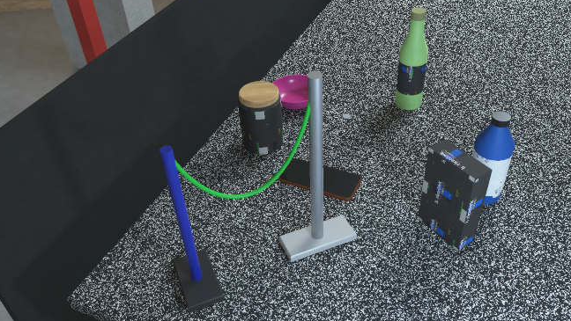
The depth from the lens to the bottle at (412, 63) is 117 cm.
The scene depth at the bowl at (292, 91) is 132 cm.
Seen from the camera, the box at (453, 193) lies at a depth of 87 cm.
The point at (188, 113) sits 145 cm from the camera.
